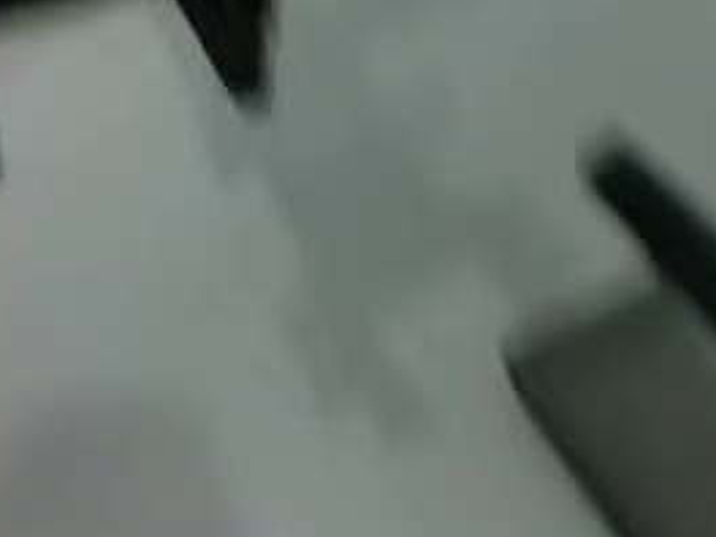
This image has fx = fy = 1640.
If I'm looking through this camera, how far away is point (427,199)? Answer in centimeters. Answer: Its depth is about 55.5cm.
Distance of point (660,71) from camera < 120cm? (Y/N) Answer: Y.
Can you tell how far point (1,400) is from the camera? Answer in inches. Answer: I'd estimate 21.5in.
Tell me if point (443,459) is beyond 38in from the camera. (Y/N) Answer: N.
